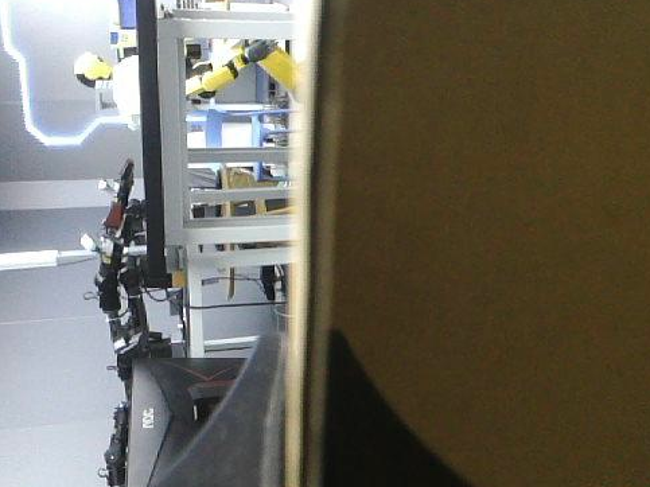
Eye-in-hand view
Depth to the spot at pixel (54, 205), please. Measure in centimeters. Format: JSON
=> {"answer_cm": 574.4}
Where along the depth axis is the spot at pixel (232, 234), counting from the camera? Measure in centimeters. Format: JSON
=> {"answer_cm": 200.9}
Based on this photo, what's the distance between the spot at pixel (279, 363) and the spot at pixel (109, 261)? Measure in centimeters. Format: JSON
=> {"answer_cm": 198.1}
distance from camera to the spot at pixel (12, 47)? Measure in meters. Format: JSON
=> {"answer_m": 5.183}
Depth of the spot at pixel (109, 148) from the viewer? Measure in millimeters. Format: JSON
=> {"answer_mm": 5710}
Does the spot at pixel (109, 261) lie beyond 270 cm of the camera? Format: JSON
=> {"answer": false}
